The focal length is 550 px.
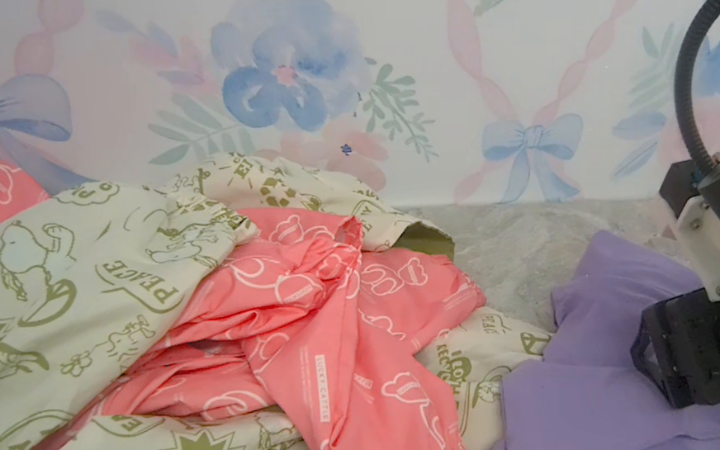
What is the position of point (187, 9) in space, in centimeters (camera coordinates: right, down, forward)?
(-15.1, -18.8, 60.0)

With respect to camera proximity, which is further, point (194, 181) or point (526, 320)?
point (194, 181)

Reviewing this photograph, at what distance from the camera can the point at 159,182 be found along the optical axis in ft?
2.230

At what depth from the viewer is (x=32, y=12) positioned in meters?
0.592

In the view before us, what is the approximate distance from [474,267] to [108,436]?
1.246ft

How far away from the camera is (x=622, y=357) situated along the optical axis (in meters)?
0.407

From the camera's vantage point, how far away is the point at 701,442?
0.342 meters

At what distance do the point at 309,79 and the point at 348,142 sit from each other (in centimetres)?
7.8

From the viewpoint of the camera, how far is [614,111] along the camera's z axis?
700 millimetres

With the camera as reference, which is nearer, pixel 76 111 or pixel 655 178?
pixel 76 111

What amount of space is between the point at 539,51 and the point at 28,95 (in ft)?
1.702

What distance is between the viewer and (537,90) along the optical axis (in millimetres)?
675

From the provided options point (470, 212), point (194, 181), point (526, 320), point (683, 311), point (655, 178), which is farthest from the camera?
point (655, 178)

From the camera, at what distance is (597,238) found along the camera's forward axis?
49.0 cm

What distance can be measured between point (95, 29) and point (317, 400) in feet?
1.389

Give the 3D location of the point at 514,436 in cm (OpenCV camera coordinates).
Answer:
(10.5, 13.5, 35.7)

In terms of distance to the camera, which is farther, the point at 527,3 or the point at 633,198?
the point at 633,198

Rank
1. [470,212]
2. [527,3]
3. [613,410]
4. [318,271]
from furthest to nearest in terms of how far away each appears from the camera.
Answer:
[470,212]
[527,3]
[318,271]
[613,410]

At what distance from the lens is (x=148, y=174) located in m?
0.674

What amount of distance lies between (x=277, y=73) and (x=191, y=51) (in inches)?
3.14

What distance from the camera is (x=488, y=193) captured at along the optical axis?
2.417 feet

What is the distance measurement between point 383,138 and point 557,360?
0.353 meters

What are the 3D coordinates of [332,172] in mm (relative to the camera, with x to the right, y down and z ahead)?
(-22, -52, 646)
